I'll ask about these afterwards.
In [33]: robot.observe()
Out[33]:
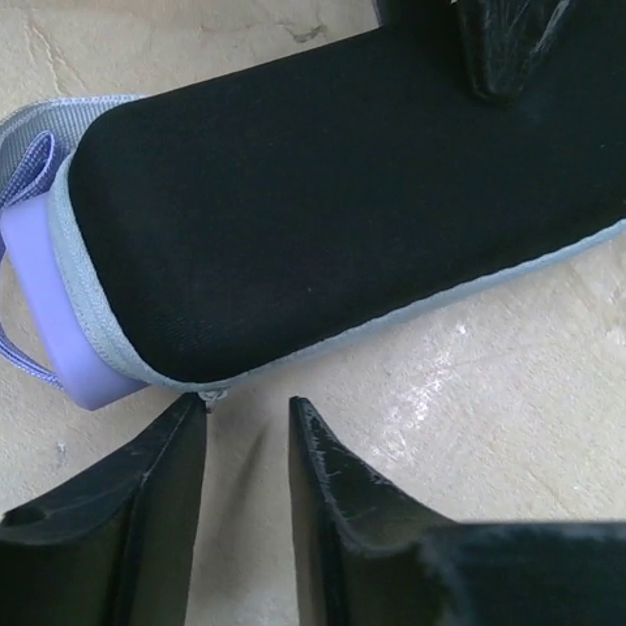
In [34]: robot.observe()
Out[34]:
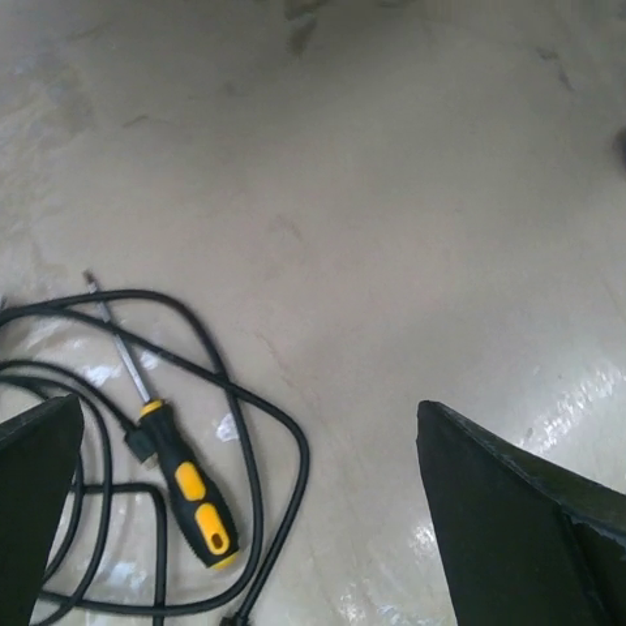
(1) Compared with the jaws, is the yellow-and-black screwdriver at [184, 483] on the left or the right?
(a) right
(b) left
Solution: b
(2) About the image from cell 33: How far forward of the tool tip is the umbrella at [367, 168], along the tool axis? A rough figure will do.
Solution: 3 centimeters
